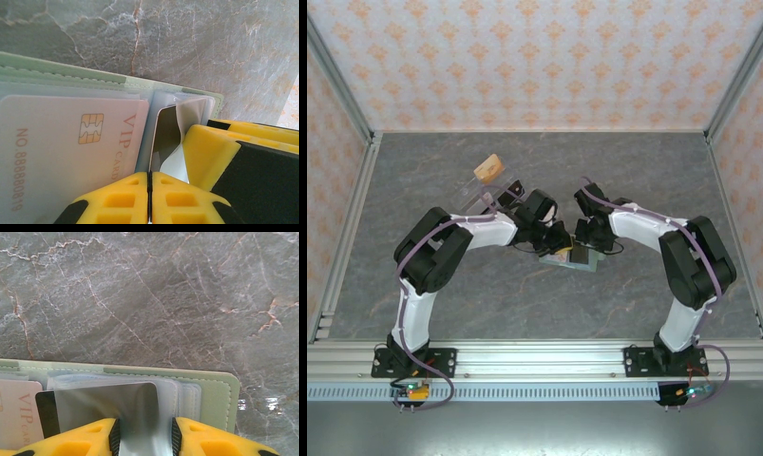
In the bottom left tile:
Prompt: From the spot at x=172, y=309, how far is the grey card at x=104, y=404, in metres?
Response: ~0.049 m

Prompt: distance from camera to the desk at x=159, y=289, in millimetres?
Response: ~86 mm

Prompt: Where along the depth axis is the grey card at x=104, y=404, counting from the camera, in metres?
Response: ~0.091 m

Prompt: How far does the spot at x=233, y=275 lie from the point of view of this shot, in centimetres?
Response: ~8.1 cm

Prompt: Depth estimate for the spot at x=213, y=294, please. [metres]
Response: ~0.083 m

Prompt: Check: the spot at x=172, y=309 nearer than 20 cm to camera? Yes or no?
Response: yes

